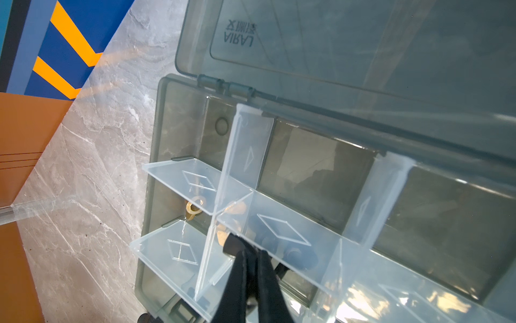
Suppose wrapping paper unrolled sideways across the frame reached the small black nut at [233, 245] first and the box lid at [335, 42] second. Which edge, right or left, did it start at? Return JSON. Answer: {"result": "left"}
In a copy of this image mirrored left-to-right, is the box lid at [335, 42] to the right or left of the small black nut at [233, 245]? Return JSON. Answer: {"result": "left"}
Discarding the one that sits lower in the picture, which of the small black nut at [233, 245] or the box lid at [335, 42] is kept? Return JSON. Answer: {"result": "the box lid"}
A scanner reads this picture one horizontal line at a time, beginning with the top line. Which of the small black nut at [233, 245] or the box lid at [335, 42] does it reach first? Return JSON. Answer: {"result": "the box lid"}
